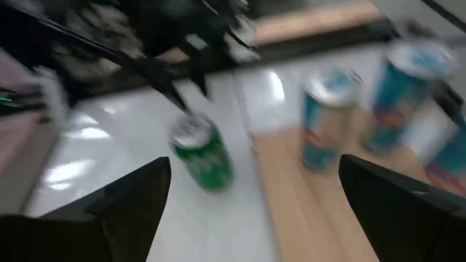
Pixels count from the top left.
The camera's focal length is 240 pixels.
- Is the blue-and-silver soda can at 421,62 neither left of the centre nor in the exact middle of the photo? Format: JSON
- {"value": "yes"}
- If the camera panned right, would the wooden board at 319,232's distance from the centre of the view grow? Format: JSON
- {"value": "no"}
